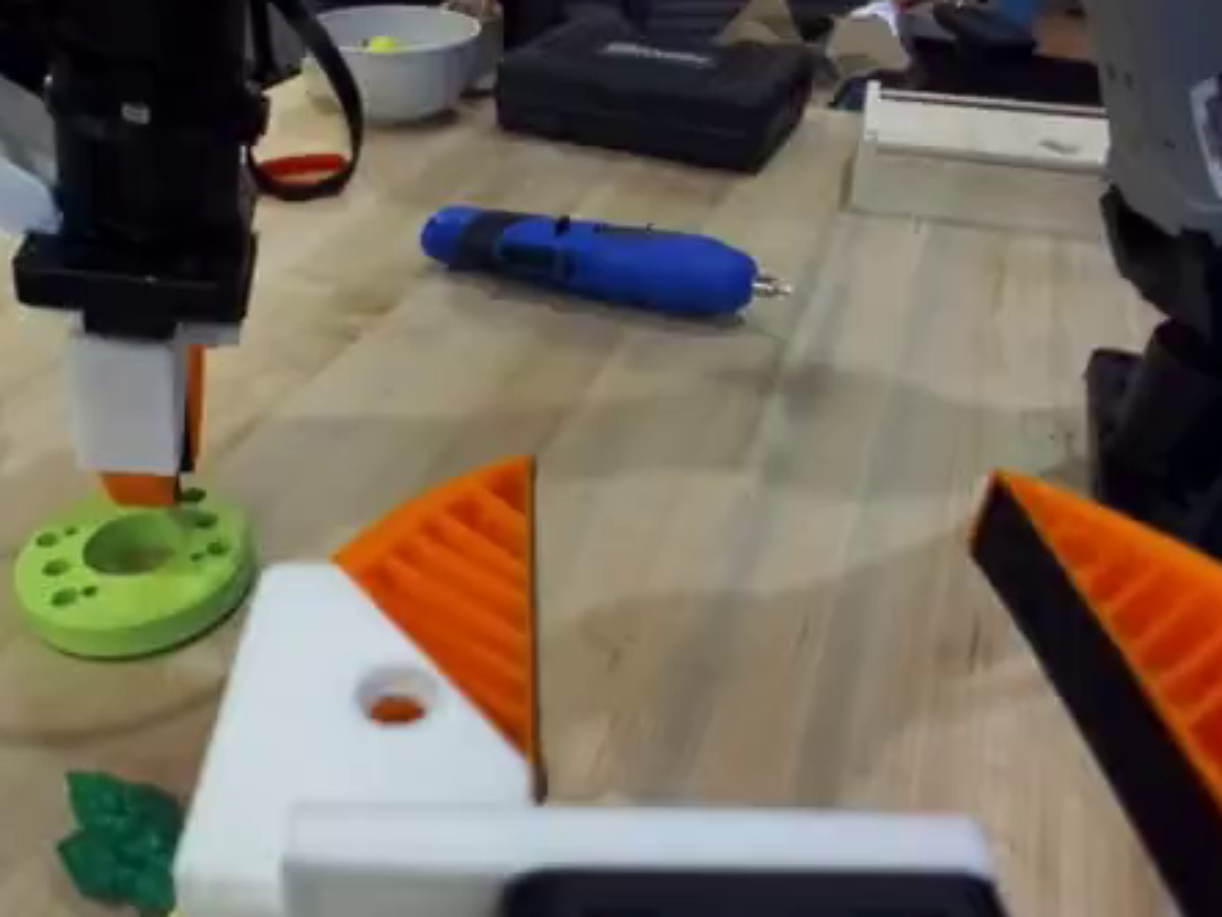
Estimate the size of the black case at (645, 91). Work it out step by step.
Real size ≈ 24.6 cm
Edges: (500, 74), (801, 111)
Apparent size = √((801 − 500)² + (111 − 74)²) = 303 px
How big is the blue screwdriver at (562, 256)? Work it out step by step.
Real size ≈ 22.7 cm
Edges: (421, 237), (789, 289)
Apparent size = √((789 − 421)² + (289 − 237)²) = 372 px
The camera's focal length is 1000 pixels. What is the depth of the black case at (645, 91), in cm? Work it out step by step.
Distance = focal length × real size ÷ apparent size = 1000 × 24.6 ÷ 303 = 81.2 cm
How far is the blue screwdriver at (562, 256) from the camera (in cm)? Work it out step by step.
Distance = focal length × real size ÷ apparent size = 1000 × 22.7 ÷ 372 = 61.0 cm
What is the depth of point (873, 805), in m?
0.332
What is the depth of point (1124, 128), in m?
0.376
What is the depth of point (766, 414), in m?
0.514
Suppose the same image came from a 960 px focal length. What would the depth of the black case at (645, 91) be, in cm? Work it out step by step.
Distance = focal length × real size ÷ apparent size = 960 × 24.6 ÷ 303 = 77.9 cm
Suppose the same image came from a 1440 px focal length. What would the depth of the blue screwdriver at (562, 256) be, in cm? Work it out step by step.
Distance = focal length × real size ÷ apparent size = 1440 × 22.7 ÷ 372 = 87.9 cm
